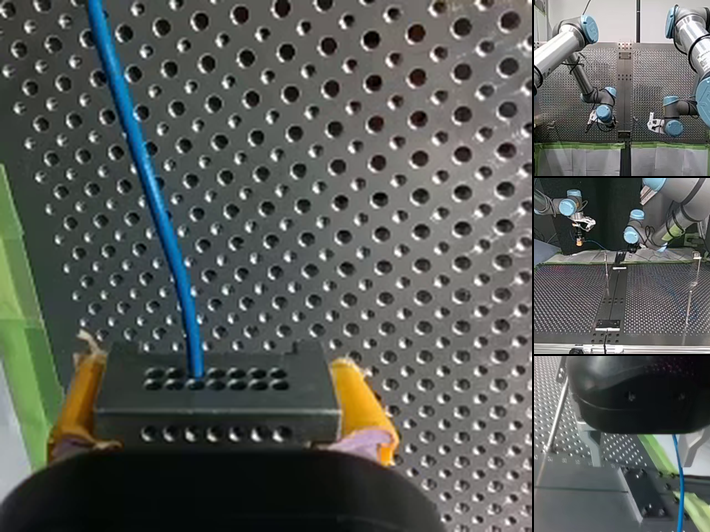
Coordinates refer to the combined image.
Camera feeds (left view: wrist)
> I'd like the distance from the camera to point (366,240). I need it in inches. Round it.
around 15 in
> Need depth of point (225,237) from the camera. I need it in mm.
around 385 mm
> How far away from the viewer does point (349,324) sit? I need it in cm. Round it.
around 40 cm
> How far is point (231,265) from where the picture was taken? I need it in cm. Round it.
around 39 cm
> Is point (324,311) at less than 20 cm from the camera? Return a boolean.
false
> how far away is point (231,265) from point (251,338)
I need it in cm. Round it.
around 5 cm
